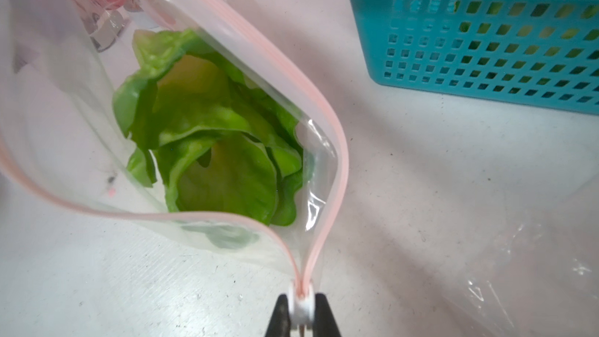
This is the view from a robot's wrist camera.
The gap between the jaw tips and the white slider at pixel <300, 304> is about 1.0 centimeters.
